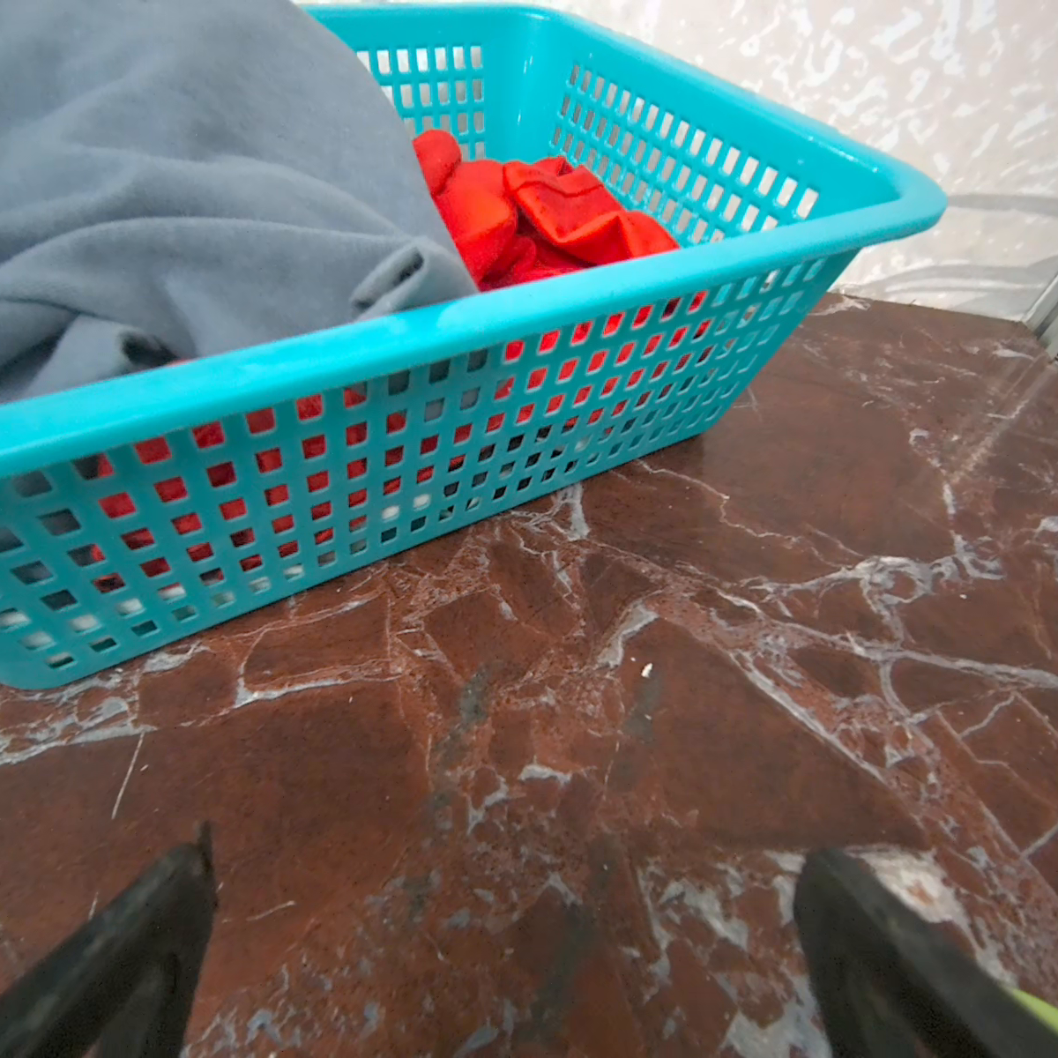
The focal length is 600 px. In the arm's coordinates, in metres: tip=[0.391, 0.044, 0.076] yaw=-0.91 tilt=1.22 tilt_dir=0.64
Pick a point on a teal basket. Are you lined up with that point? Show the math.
Teal basket: pixel (22, 541)
Where the gripper would land if lowered vertically: (470, 961)
Error right in the image ≈ -0.098 m
Error up in the image ≈ 0.056 m
Image right, in the arm's axes = (cos(yaw), sin(yaw)) = (cos(-0.91), sin(-0.91)) = (0.614, -0.790)
Image up, in the arm's axes = (-sin(yaw), cos(yaw)) = (0.790, 0.614)
Move = error right × image right + error up × image up = -0.098 × (0.614, -0.790) + 0.056 × (0.790, 0.614) = (-0.016, 0.112) m
New position = tip + move = (0.391, 0.044) + (-0.016, 0.112) = (0.375, 0.156) m
Length of the move = √((-0.016)² + 0.112²) = 0.113 m
Lined up (within 0.02 m)? 0.113 ≥ 0.02, so no
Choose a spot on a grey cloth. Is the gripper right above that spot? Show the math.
Grey cloth: pixel (63, 192)
Where the gripper would land if lowered vertically: (470, 961)
Error right in the image ≈ -0.112 m
Error up in the image ≈ 0.136 m
Image right, in the arm's axes = (cos(yaw), sin(yaw)) = (cos(-0.91), sin(-0.91)) = (0.614, -0.790)
Image up, in the arm's axes = (-sin(yaw), cos(yaw)) = (0.790, 0.614)
Move = error right × image right + error up × image up = -0.112 × (0.614, -0.790) + 0.136 × (0.790, 0.614) = (0.039, 0.172) m
New position = tip + move = (0.391, 0.044) + (0.039, 0.172) = (0.430, 0.216) m
Length of the move = √(0.039² + 0.172²) = 0.176 m
Lined up (within 0.02 m)? 0.176 ≥ 0.02, so no
